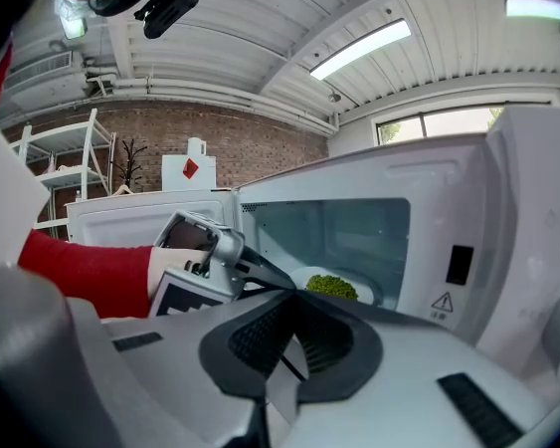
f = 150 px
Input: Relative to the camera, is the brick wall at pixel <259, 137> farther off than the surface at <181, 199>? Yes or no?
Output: yes
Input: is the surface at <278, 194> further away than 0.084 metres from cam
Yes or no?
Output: yes
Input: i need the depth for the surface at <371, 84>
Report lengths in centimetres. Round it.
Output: 153
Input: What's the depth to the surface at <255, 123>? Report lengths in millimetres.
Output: 2143
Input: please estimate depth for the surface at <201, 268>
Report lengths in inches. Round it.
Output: 5
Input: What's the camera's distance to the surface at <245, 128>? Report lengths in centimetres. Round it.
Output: 207
